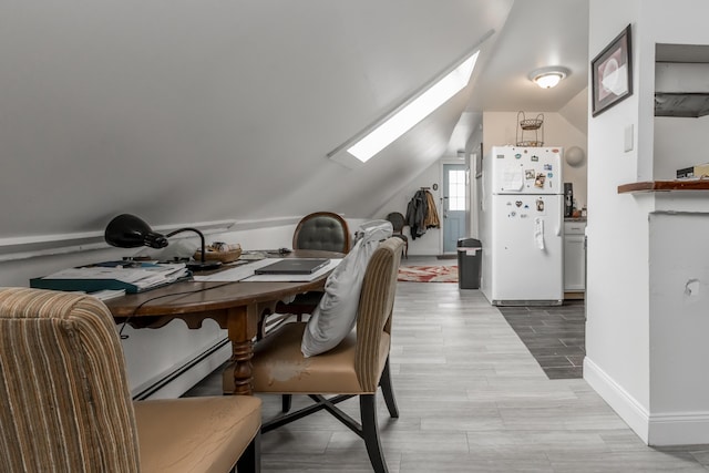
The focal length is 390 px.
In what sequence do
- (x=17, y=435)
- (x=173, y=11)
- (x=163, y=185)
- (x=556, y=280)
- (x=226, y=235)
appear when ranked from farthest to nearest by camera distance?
(x=556, y=280) > (x=226, y=235) > (x=163, y=185) > (x=173, y=11) > (x=17, y=435)

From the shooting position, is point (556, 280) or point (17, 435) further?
point (556, 280)

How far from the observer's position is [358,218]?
22.3ft

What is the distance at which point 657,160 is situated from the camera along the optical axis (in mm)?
2205

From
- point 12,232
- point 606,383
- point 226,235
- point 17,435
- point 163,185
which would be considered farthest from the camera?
point 226,235

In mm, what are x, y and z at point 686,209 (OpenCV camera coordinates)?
(1320, -106, 1562)

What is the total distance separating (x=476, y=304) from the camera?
401cm

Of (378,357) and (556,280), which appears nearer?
(378,357)

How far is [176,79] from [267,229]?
218 centimetres

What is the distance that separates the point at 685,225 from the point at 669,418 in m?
0.78

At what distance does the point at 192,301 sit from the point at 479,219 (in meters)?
4.45

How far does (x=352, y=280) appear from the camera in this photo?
1.22 meters

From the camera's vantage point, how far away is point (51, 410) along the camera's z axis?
0.47 meters

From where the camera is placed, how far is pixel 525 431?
1.69 meters

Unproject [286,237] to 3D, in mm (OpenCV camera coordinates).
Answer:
(-639, 10, 3684)

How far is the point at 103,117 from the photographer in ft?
3.55

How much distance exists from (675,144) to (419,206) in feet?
19.5

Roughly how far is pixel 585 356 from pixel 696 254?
967 mm

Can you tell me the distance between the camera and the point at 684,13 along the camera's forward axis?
163 centimetres

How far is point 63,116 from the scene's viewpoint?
3.23 feet

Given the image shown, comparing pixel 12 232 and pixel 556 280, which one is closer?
pixel 12 232

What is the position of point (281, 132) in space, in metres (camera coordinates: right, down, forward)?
(-0.37, -0.53, 2.00)

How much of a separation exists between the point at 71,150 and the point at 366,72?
1442 mm
